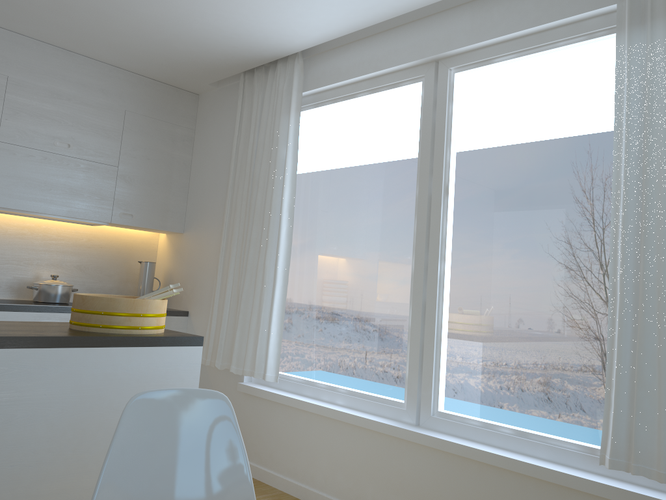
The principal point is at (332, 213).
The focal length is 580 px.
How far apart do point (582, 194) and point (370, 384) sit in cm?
150

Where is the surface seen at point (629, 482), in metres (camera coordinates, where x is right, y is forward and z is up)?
(1.12, 2.18, -1.02)

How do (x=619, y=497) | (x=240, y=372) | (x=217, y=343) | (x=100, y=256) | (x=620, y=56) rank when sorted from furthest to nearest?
(x=100, y=256) → (x=217, y=343) → (x=240, y=372) → (x=620, y=56) → (x=619, y=497)

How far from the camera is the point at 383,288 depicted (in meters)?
3.20

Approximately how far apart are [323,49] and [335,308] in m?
1.65

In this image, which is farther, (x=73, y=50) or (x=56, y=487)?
(x=73, y=50)

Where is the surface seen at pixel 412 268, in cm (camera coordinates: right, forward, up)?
(42, 306, -29)

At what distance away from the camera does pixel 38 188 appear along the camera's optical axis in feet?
12.6

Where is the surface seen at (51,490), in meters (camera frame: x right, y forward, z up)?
(-0.95, 1.95, -0.94)

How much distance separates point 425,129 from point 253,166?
1.34 meters

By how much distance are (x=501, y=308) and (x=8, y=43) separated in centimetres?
345

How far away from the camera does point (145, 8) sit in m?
3.31

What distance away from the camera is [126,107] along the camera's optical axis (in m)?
4.30

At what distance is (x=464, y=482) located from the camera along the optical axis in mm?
2589

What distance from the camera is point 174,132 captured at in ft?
15.0

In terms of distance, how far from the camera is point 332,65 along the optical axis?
3645mm

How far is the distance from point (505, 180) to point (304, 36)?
1551 millimetres

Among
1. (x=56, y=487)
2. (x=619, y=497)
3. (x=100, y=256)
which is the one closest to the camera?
(x=56, y=487)

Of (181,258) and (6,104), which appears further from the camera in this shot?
(181,258)

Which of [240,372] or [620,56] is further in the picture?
[240,372]

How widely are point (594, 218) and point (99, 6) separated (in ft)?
9.45

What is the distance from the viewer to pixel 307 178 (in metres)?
3.79

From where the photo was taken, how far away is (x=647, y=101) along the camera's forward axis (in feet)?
7.22
